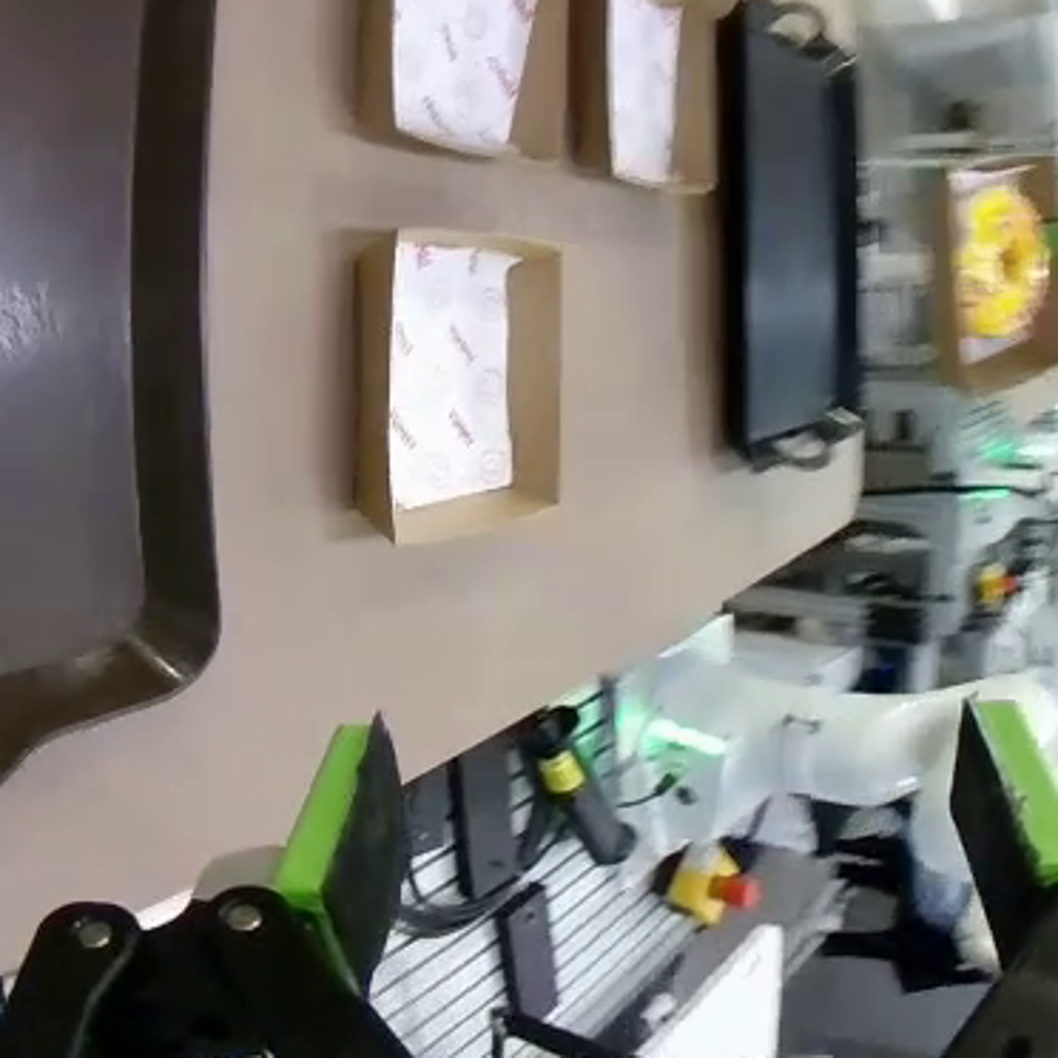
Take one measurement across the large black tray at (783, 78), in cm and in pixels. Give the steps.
Real size: about 40.7 cm
Edges: (787, 6), (792, 464)
Apparent size = sqrt((792 - 787)^2 + (464 - 6)^2) = 458 px
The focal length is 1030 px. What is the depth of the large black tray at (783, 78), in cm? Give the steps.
Depth = focal length * real size / apparent size = 1030 * 40.7 / 458 = 91.5 cm
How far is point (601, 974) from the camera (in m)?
0.94
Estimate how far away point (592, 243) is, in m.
0.63
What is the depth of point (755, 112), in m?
0.83
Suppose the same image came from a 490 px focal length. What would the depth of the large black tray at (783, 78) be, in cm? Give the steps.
Depth = focal length * real size / apparent size = 490 * 40.7 / 458 = 43.5 cm
